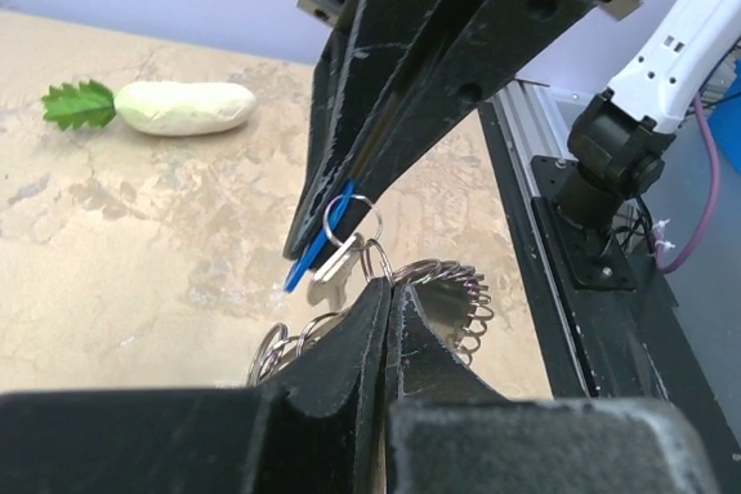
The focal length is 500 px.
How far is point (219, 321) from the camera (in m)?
0.379
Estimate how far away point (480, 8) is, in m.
0.127
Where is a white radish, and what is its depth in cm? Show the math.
Location: (159, 107)
Endpoints: (185, 83), (185, 134)
Size in pixels = 134 − 83 = 51 px
Actual size ≈ 5.1 cm
Depth = focal length × actual size ÷ size in pixels = 500 × 5.1 ÷ 51 = 50.0 cm
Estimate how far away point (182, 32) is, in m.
0.681
